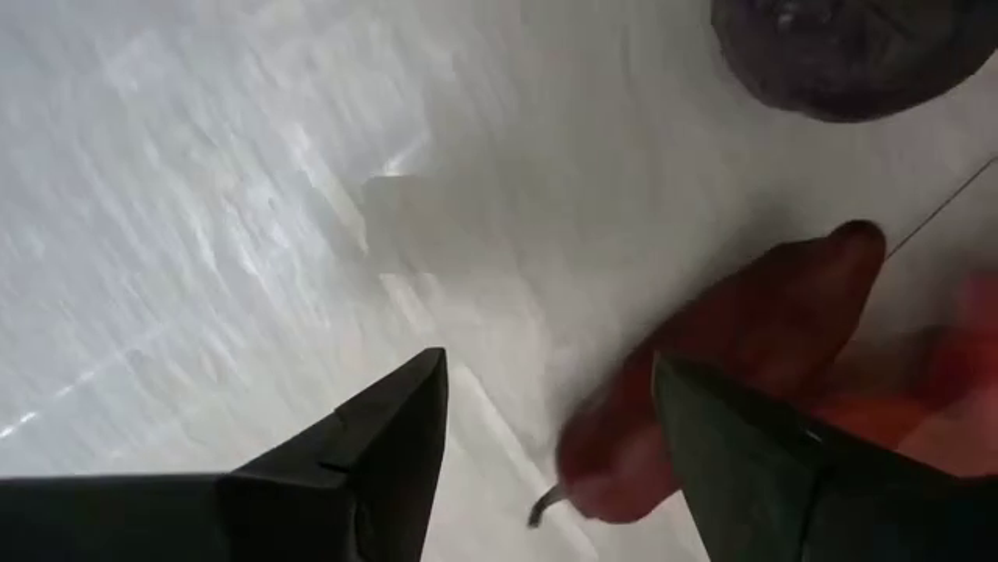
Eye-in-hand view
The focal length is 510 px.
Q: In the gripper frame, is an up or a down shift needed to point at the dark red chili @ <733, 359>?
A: Down.
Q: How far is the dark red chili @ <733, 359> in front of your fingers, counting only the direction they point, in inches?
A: 1.9 in.
